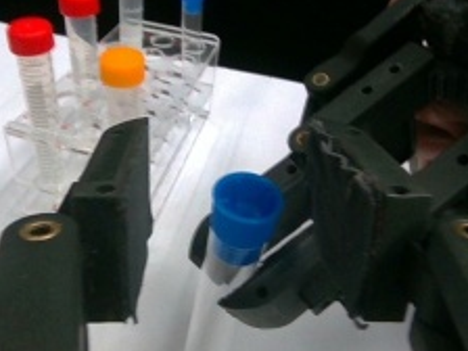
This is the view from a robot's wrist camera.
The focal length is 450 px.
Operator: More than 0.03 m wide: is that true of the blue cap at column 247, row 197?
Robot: nope
